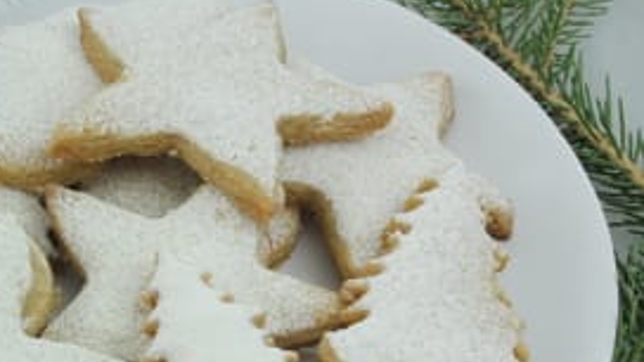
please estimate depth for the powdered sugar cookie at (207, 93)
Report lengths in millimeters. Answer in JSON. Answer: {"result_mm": 717}
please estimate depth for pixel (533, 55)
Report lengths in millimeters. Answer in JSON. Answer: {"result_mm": 771}
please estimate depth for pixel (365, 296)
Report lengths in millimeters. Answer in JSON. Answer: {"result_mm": 683}
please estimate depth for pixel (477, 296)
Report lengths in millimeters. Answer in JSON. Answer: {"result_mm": 685}
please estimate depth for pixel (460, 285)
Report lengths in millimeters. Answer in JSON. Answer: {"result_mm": 686}
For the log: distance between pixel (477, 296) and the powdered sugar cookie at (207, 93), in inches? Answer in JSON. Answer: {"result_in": 3.7}
